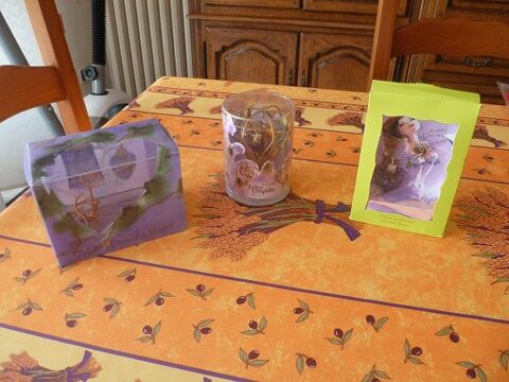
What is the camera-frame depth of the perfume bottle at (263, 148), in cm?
59.7
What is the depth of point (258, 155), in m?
0.548
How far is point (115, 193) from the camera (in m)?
0.478
